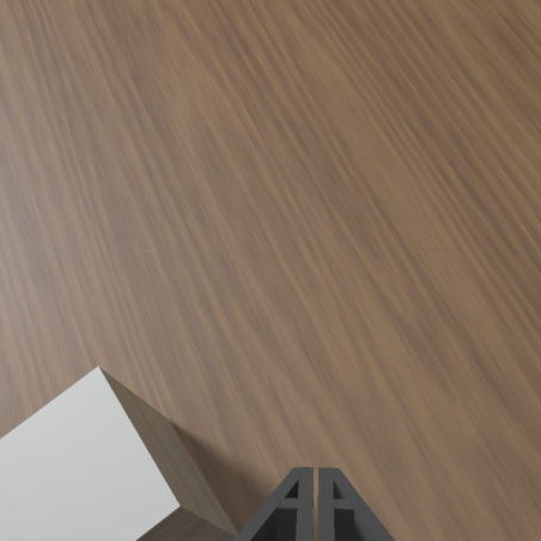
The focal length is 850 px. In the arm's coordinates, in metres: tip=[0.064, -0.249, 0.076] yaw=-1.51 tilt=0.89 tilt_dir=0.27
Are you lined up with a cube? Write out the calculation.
Cube: pixel (91, 475)
Going straight down, the gripper lands at: (369, 534)
Offset right in the image: about -0.056 m
Offset up in the image: about 0.007 m
Image right, in the arm's axes = (cos(yaw), sin(yaw)) = (cos(-1.51), sin(-1.51)) = (0.061, -0.998)
Image up, in the arm's axes = (-sin(yaw), cos(yaw)) = (0.998, 0.061)
Move = offset right * image right + offset up * image up = -0.056 * (0.061, -0.998) + 0.007 * (0.998, 0.061) = (0.004, 0.056) m
New position = tip + move = (0.064, -0.249) + (0.004, 0.056) = (0.068, -0.193) m
Length of the move = sqrt(0.004^2 + 0.056^2) = 0.056 m
Lined up (within 0.02 m)? 0.056 >= 0.02, so no
